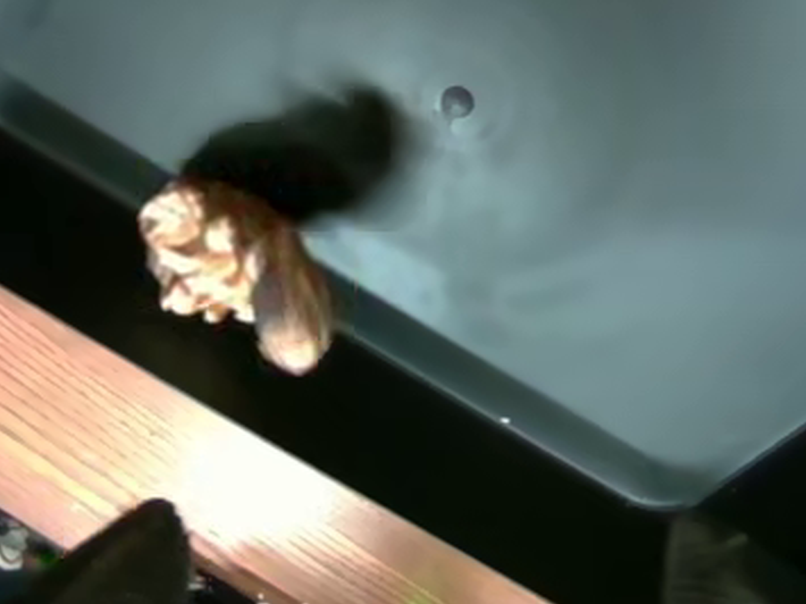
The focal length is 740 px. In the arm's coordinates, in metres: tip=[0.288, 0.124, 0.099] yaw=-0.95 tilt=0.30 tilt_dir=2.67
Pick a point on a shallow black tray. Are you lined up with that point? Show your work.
Shallow black tray: pixel (677, 139)
Spot straight below the gripper: (543, 184)
Gap right in the picture ≈ 0.029 m
Gap up in the picture ≈ 0.016 m
Picture right, in the arm's axes = (cos(yaw), sin(yaw)) = (cos(-0.95), sin(-0.95)) = (0.582, -0.813)
Picture up, in the arm's axes = (-sin(yaw), cos(yaw)) = (0.813, 0.582)
Move = gap right · picture right + gap up · picture up = 0.029 · (0.582, -0.813) + 0.016 · (0.813, 0.582) = (0.030, -0.014) m
Goal = tip + move = (0.288, 0.124) + (0.030, -0.014) = (0.318, 0.110) m
Distance to move = √(0.030² + (-0.014)²) = 0.033 m
Lined up (within 0.02 m)? 0.033 ≥ 0.02, so no
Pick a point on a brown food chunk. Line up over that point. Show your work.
Brown food chunk: pixel (234, 275)
Spot straight below the gripper: (543, 184)
Gap right in the picture ≈ -0.067 m
Gap up in the picture ≈ -0.016 m
Picture right, in the arm's axes = (cos(yaw), sin(yaw)) = (cos(-0.95), sin(-0.95)) = (0.582, -0.813)
Picture up, in the arm's axes = (-sin(yaw), cos(yaw)) = (0.813, 0.582)
Move = gap right · picture right + gap up · picture up = -0.067 · (0.582, -0.813) + (-0.016) · (0.813, 0.582) = (-0.052, 0.045) m
Goal = tip + move = (0.288, 0.124) + (-0.052, 0.045) = (0.236, 0.169) m
Distance to move = √((-0.052)² + 0.045²) = 0.069 m
Lined up before moving (within 0.02 m)? 0.069 ≥ 0.02, so no
